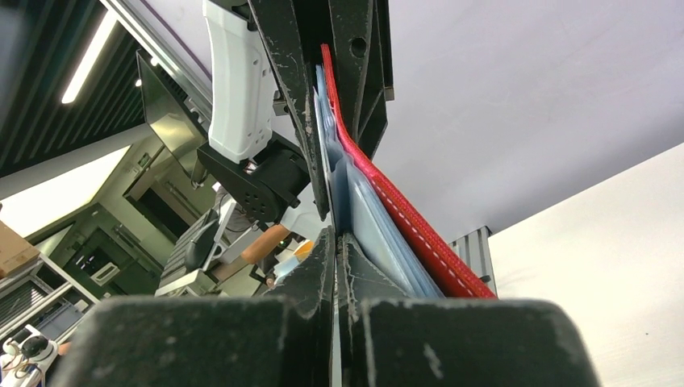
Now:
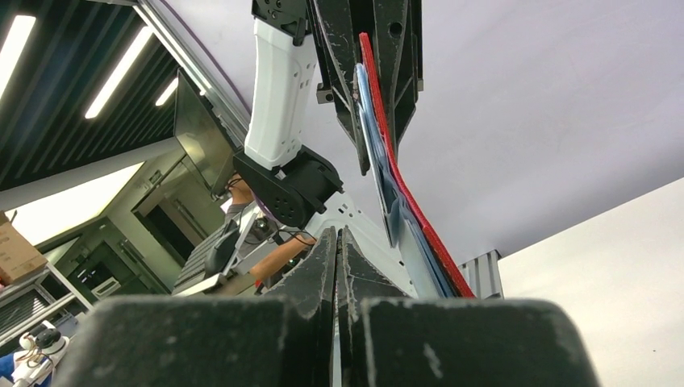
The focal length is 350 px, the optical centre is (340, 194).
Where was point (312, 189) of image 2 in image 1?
[284, 181]
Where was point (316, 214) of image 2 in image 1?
[289, 208]
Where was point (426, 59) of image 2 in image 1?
[406, 27]
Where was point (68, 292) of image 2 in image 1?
[65, 281]
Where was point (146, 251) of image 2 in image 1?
[141, 235]
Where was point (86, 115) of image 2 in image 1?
[63, 101]
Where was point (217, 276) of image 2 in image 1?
[196, 271]
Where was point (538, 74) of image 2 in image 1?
[527, 39]
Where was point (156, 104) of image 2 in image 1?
[136, 85]
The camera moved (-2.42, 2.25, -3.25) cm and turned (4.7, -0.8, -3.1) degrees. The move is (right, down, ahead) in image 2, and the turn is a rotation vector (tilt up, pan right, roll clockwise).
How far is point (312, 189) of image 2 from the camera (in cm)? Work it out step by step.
In image 1: (284, 181)
Lens distortion: small
Without the rotation = (284, 181) rotated by (-4.7, 0.8, 3.1) degrees = (289, 207)
Shift in x = 289 - 312 = -23 px
Pixels from centre = 289 - 340 = -51 px
Depth = (focal length · move right - pixels from centre · move ahead) / shift = (350 · (-2.42) - (-51) · (-3.25)) / (-23) = (-847 - 165.75) / (-23) = -1012.75 / (-23) = 44.0 cm
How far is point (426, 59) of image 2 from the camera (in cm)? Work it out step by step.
In image 1: (406, 27)
Lens distortion: small
Without the rotation = (406, 27) rotated by (-4.7, 0.8, 3.1) degrees = (417, 64)
Shift in x = 417 - 426 = -9 px, too small to triangulate
Depth ≈ 64.4 cm
